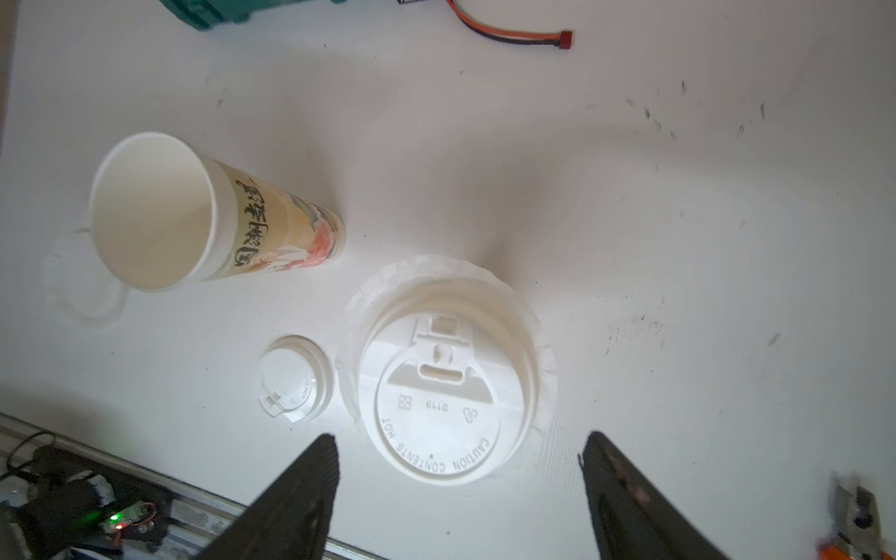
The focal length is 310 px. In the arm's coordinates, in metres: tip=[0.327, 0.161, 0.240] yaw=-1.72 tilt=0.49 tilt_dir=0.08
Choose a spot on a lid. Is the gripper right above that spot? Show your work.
Lid: pixel (437, 388)
Where the gripper would land: (470, 390)
Error right in the picture ~ -0.017 m
Error up in the picture ~ -0.001 m
Picture right, in the arm's axes = (cos(yaw), sin(yaw)) = (cos(-1.72), sin(-1.72)) = (-0.149, -0.989)
Picture up, in the arm's axes = (-sin(yaw), cos(yaw)) = (0.989, -0.149)
Move = error right * picture right + error up * picture up = -0.017 * (-0.149, -0.989) + (-0.001) * (0.989, -0.149) = (0.002, 0.017) m
Goal = tip + move = (0.327, 0.161) + (0.002, 0.017) = (0.329, 0.178) m
Length of the move = sqrt(0.002**2 + 0.017**2) = 0.017 m
Lined up (within 0.02 m)? 0.017 < 0.02, so yes
